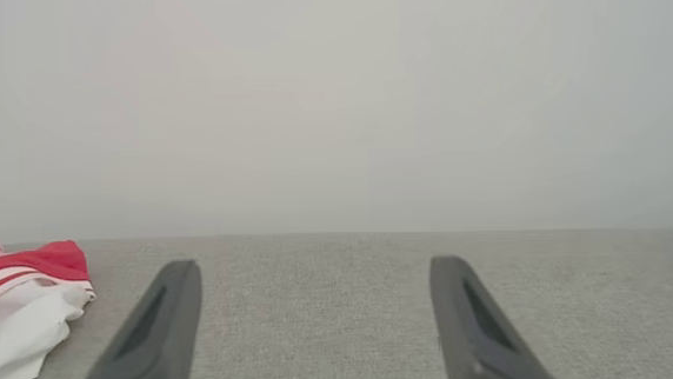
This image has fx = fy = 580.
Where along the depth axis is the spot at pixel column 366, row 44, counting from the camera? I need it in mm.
Roughly 592 mm from the viewpoint.
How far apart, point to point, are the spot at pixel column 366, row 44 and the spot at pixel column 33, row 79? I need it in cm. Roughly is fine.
That's roughly 33 cm.
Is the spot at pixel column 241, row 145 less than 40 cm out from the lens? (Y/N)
N
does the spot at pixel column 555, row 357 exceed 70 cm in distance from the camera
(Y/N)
N
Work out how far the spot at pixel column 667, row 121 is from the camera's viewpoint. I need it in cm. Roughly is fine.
Roughly 68 cm.
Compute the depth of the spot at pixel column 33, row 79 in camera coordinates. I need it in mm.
I'd say 560 mm.
